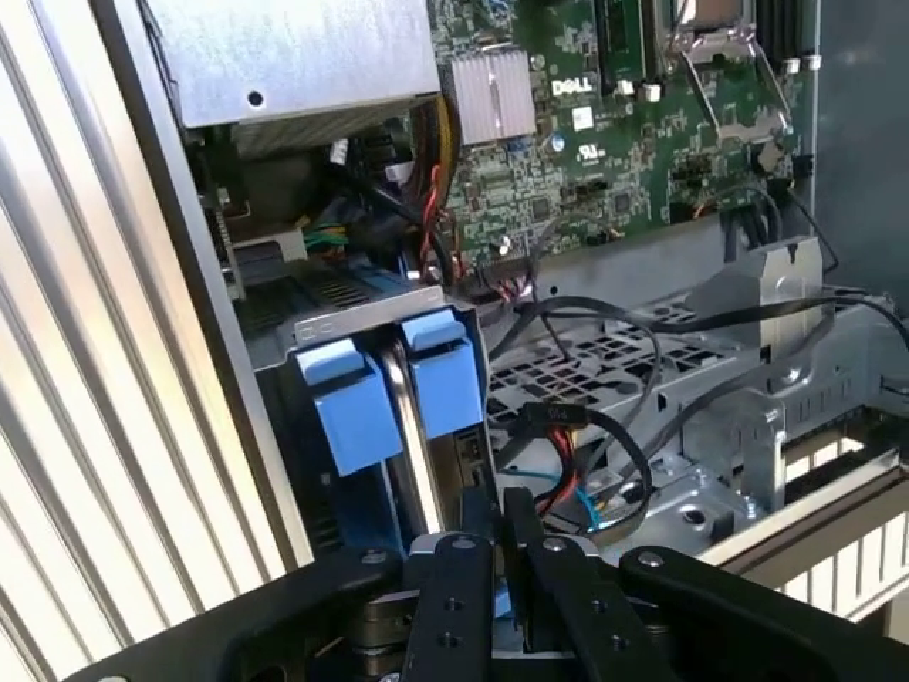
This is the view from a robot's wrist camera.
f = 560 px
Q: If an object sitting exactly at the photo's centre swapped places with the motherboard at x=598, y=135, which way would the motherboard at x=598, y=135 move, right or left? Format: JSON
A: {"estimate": "left"}
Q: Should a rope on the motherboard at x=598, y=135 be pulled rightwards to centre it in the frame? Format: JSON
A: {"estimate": "no"}
